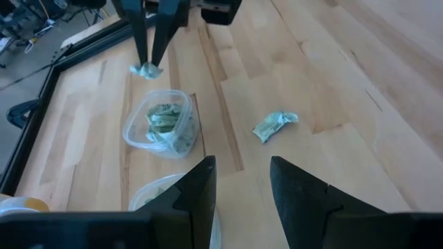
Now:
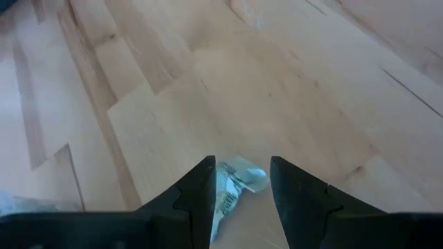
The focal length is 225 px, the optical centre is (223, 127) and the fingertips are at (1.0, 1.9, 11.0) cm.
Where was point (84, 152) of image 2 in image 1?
[204, 98]
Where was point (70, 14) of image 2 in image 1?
[206, 31]
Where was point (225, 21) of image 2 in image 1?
[295, 53]
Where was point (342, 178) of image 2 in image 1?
[331, 127]
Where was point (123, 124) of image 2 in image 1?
[228, 89]
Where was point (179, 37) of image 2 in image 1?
[268, 54]
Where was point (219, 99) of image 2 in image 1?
[282, 87]
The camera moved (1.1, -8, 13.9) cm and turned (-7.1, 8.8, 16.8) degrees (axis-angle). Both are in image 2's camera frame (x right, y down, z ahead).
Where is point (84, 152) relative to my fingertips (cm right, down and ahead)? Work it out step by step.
Same point in image 1: (204, 98)
Lens distortion: small
Without the rotation = (204, 98) rotated by (7.1, -8.8, -16.8) degrees = (156, 81)
Shift in x = 156 - 84 = 72 px
Pixels from centre = 156 - 223 = -67 px
Depth = (focal length × move right - pixels from centre × move ahead) / shift = (225 × 1.1 - (-67) × 13.9) / 72 = (247.5 - (-931.3)) / 72 = 1178.8 / 72 = 16.4 cm
Right of the camera = (x - centre x) × depth / focal length = (84 - 223) × 16.4 / 225 = -10.1 cm
Down from the camera = (y - centre y) × depth / focal length = (152 - 127) × 16.4 / 225 = 1.8 cm
From the fingertips = (right, down, depth) - fingertips = (-10.1, 1.8, 16.4) - (1.0, 1.9, 11.0) = (-11.1, -0.1, 5.4) cm
Between the fingers? no
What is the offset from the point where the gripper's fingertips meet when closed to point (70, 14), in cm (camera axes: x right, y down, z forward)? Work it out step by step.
Same point in image 1: (206, 31)
Lens distortion: small
Without the rotation = (206, 31) rotated by (7.1, -8.8, -16.8) degrees = (134, 8)
Shift in x = 134 - 70 = 64 px
Pixels from centre = 134 - 223 = -89 px
Depth = (focal length × move right - pixels from centre × move ahead) / shift = (225 × 1.1 - (-89) × 13.9) / 64 = (247.5 - (-1237.1)) / 64 = 1484.6 / 64 = 23.2 cm
Right of the camera ≈ -16.0 cm
Down from the camera ≈ -11.7 cm
From the fingertips = (right, down, depth) - fingertips = (-16.0, -11.7, 23.2) - (1.0, 1.9, 11.0) = (-17.0, -13.6, 12.2) cm
Between the fingers? no
